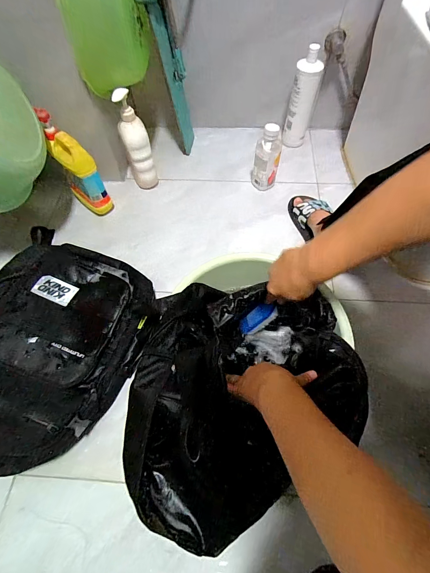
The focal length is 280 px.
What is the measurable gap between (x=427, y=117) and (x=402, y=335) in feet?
1.699

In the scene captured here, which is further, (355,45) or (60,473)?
(355,45)

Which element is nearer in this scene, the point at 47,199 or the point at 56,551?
the point at 56,551

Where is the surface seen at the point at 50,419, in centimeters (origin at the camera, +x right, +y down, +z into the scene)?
(-31.6, 25.6, 53.8)

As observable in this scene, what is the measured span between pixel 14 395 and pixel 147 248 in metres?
0.466

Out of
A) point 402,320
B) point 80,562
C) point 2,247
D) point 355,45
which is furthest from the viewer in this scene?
point 355,45

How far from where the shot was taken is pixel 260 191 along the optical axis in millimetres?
898

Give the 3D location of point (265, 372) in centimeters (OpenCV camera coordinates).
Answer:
(7.4, 12.6, 41.2)

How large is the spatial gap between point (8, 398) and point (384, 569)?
627 mm

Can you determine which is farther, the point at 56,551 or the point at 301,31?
the point at 301,31

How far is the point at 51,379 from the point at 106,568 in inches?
13.56

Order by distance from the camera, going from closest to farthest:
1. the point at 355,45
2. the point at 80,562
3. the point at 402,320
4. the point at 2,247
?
the point at 80,562 < the point at 402,320 < the point at 2,247 < the point at 355,45

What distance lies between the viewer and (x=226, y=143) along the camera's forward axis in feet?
3.385

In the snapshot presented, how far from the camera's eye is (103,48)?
71.1cm

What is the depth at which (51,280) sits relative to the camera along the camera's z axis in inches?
26.34

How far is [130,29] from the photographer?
68.0 centimetres

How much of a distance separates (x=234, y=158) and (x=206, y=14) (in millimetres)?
381

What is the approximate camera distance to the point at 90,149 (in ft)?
2.770

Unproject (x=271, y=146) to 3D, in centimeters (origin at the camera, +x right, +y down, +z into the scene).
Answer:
(15.6, -38.8, 77.4)

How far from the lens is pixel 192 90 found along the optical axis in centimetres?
98.4

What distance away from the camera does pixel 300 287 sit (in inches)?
15.95

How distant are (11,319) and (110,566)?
50.4 cm

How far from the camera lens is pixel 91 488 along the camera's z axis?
535mm
